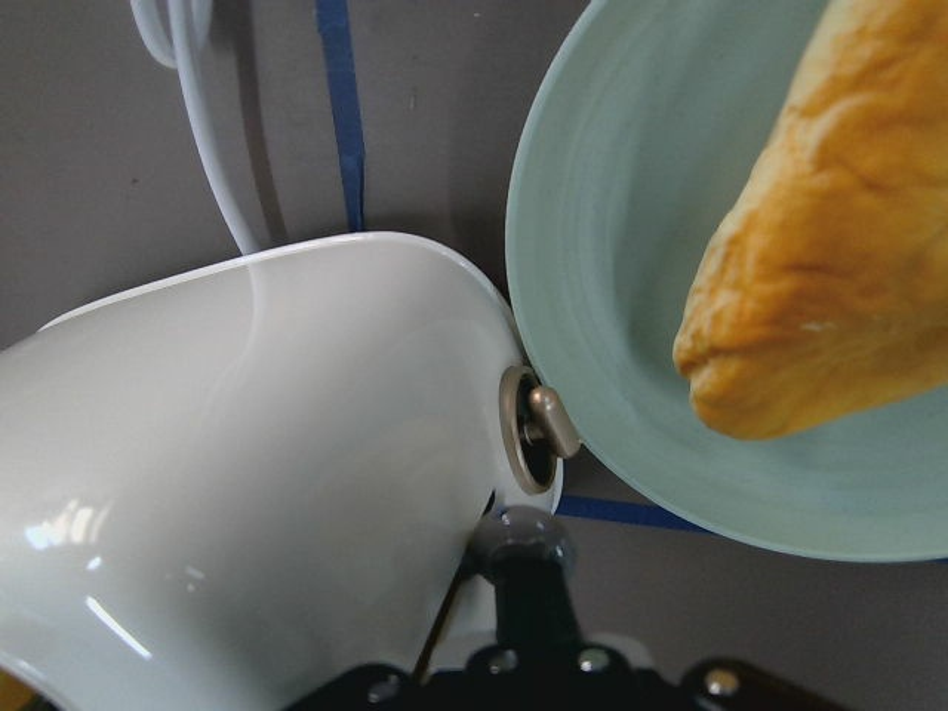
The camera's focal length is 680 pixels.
**Gripper-to-round dial at column 535, row 431 alignment offset, please. Give it in millimetres. Return JSON. Positive means left and down.**
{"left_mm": -5, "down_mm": -32}

**How far in the gripper's pointing direction does the round dial at column 535, row 431 lie beyond the fingertips, in millimetres? Return JSON.**
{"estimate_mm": 47}

